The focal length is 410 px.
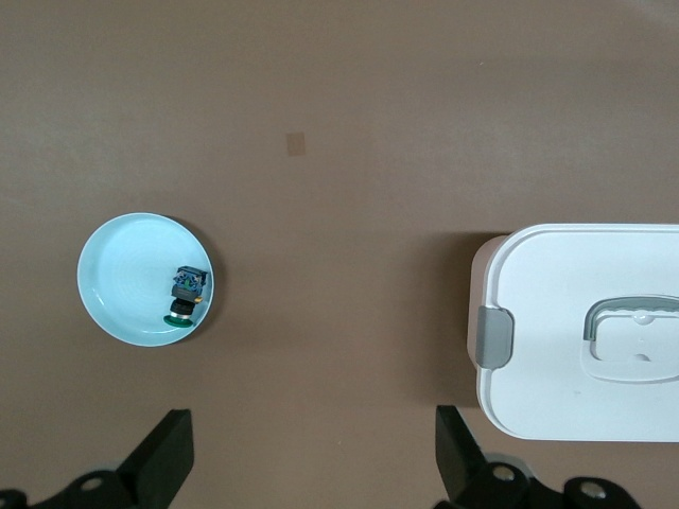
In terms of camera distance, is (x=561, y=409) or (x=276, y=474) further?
(x=276, y=474)

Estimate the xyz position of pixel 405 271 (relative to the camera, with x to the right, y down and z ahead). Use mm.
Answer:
(88, 18, 573)

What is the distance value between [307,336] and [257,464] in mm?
215

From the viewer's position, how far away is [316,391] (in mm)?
597

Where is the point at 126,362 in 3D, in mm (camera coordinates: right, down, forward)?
(-312, 149, 591)

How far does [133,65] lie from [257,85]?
16.4cm

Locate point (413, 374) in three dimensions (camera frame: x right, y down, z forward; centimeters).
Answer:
(10.2, 16.8, 59.5)

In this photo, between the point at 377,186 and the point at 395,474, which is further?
the point at 395,474

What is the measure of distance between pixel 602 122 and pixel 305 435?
1.977ft

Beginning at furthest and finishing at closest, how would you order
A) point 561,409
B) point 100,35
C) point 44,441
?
point 44,441 > point 100,35 > point 561,409

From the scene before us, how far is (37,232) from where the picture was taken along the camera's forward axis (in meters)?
0.56

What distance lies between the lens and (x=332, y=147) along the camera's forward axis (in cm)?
54.9

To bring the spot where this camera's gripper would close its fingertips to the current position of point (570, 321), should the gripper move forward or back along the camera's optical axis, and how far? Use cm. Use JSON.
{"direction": "forward", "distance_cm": 26.4}

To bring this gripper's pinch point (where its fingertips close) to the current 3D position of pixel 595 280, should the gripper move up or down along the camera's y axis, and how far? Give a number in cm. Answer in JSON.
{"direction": "up", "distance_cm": 4.0}

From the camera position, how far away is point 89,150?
548 millimetres

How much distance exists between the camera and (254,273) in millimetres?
573

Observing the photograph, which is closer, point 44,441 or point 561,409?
point 561,409

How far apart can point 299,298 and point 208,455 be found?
27.9cm

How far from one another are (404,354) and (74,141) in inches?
21.20

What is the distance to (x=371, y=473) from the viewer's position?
0.62 meters

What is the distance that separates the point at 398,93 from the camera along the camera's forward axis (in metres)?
0.54

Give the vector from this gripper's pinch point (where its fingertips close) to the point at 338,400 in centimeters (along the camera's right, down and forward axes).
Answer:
(0.5, 14.4, 43.5)

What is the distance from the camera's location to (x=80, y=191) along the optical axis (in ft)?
1.82

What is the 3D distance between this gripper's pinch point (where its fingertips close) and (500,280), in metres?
0.31

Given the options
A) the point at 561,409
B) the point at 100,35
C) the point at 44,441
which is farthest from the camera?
the point at 44,441

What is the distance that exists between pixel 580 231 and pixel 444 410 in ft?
1.15

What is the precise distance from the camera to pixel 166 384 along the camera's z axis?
1.954 ft
